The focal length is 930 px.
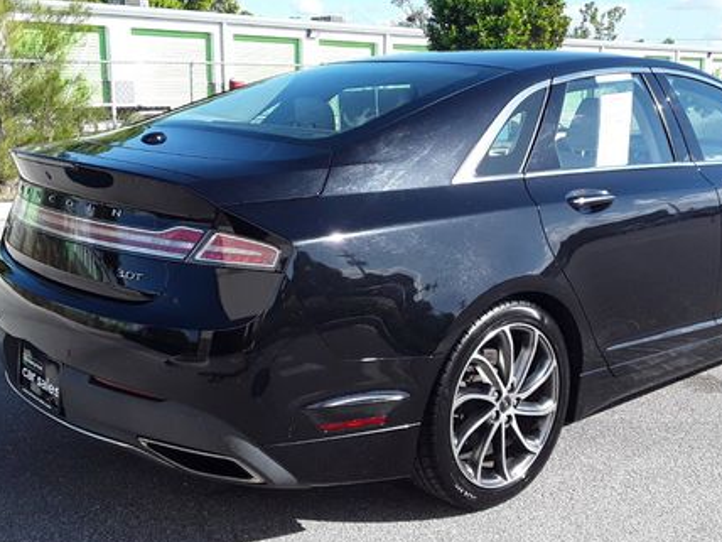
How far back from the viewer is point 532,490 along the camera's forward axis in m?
3.53

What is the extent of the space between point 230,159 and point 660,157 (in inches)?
77.2

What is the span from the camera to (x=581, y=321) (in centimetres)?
350

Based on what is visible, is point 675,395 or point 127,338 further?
point 675,395

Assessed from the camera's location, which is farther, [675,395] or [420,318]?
[675,395]

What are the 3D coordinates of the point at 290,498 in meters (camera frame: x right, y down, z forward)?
(-0.26, 0.84, 3.46)

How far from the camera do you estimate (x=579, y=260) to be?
3.45 m

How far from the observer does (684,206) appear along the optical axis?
3.91 meters

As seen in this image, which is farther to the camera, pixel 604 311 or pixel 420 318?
pixel 604 311

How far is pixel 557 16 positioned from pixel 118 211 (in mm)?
18108

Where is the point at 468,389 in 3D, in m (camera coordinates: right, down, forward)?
(0.38, 0.41, 3.25)

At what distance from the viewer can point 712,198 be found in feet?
13.4

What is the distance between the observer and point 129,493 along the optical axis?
11.4 ft

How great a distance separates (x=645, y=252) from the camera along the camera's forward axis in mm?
3733

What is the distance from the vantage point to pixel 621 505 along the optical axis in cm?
338

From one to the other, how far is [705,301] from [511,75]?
1.41 meters

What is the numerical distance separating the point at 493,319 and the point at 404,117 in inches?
30.4

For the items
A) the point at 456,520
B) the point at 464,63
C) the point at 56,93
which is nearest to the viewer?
the point at 456,520

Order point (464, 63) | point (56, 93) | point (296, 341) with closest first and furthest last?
point (296, 341) < point (464, 63) < point (56, 93)

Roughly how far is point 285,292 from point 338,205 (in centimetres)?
35

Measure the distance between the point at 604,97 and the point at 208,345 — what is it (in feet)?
6.88

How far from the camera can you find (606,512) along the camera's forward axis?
3.33 m

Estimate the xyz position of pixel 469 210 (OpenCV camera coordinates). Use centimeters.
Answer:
(37, -21, 318)
